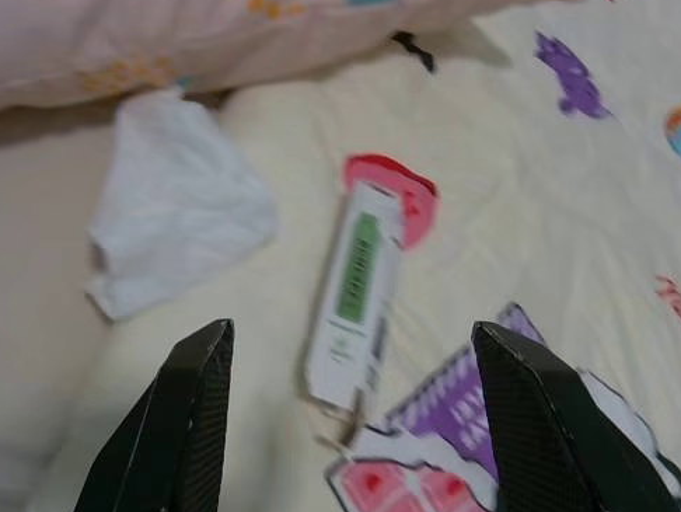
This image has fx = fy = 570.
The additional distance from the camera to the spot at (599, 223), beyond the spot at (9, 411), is 18.6cm.
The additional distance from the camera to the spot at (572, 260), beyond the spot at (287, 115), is 6.2cm.
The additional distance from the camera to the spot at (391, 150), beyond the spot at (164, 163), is 8.8cm.
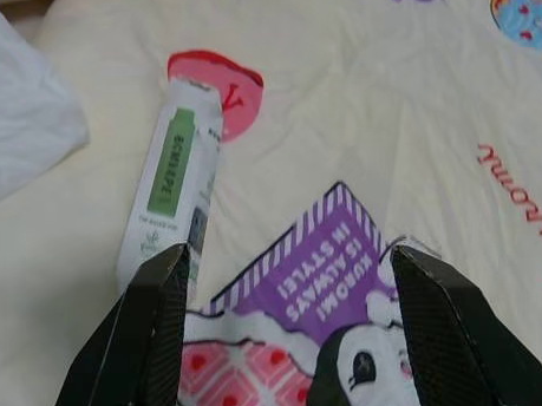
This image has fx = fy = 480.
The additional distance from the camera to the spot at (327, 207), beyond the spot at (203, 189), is 5.5cm.
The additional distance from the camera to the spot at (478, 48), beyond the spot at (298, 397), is 20.2cm.
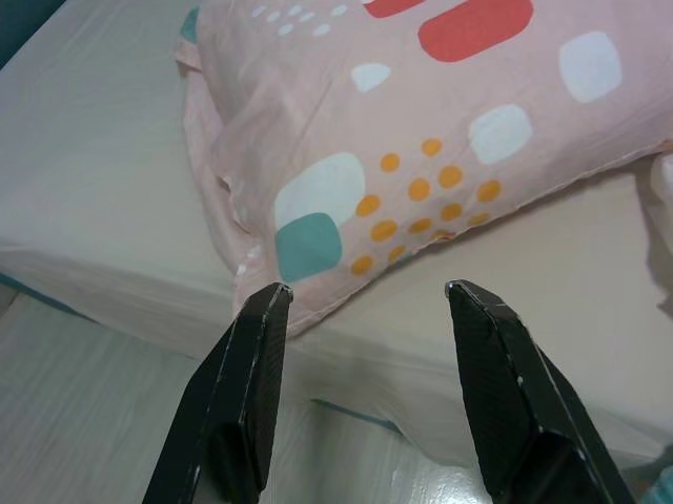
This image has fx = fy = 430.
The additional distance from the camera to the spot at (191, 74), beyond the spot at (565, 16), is 21.1cm.
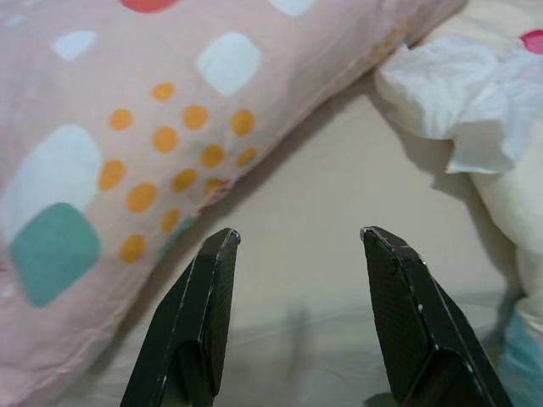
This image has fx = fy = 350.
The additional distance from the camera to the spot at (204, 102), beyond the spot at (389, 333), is 11.4cm.
